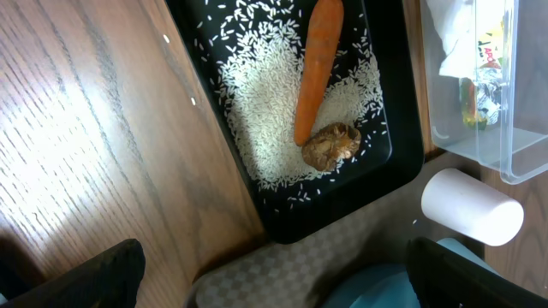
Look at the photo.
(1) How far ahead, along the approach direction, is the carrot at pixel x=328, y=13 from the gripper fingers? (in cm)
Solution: 19.3 cm.
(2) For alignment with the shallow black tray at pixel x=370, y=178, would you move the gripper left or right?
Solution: Right.
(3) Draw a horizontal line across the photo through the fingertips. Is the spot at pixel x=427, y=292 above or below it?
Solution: Below.
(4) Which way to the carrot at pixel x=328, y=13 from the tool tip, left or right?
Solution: Right.
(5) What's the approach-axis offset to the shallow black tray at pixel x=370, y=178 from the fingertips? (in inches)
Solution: 8.3 in.
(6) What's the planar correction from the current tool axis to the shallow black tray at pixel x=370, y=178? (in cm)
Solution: 11.0 cm right / 9.6 cm down.
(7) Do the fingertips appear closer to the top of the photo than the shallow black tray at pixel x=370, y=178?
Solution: No.
